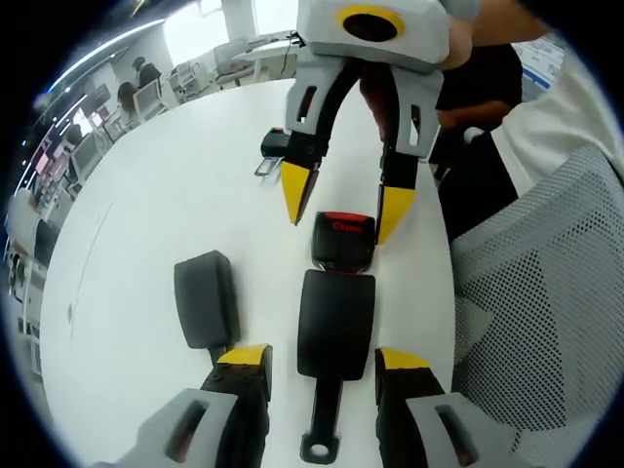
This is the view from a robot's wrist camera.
Question: The spot at (x=419, y=409) and the spot at (x=464, y=305): which one is nearer to the camera?
Answer: the spot at (x=419, y=409)

Question: Is distance camera to the spot at (x=297, y=387) smaller than 30 centimetres?
Answer: yes

Question: Give the 3D distance separating the spot at (x=297, y=387) and the spot at (x=292, y=288). No need to be exact. Don't use digits.
Answer: eight centimetres

